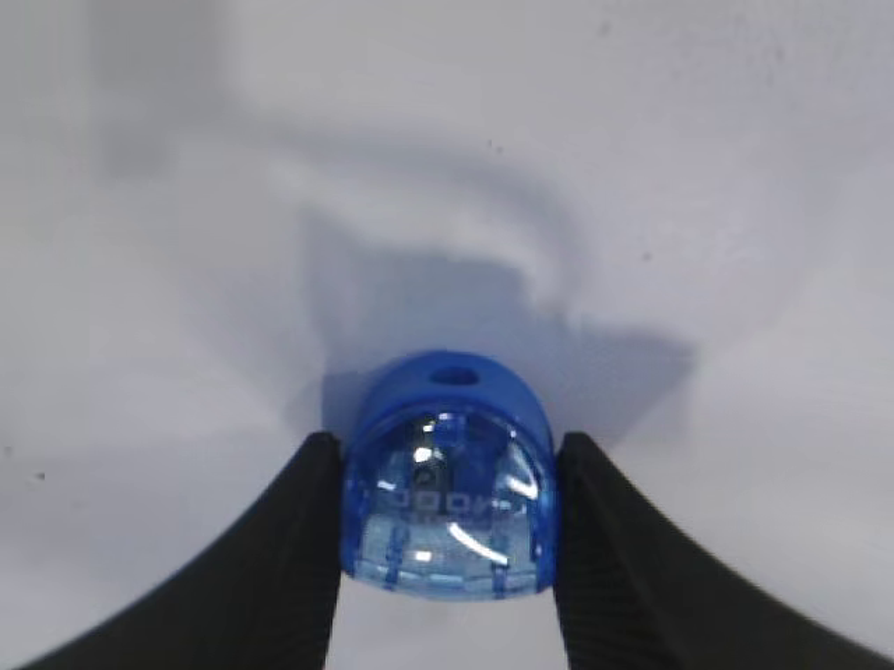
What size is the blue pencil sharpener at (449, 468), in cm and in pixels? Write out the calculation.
True size ≈ 3.9 cm
Edges: (446, 599), (453, 352)
Size in pixels = sqrt((453 - 446)^2 + (599 - 352)^2) = 247 px
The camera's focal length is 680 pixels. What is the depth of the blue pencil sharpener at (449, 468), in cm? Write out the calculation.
Depth = focal length * true size / size in pixels = 680 * 3.9 / 247 = 10.7 cm
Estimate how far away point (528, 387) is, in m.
0.12
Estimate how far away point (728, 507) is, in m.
0.13
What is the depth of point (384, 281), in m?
0.11
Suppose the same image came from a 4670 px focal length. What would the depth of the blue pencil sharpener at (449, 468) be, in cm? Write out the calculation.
Depth = focal length * true size / size in pixels = 4670 * 3.9 / 247 = 73.7 cm
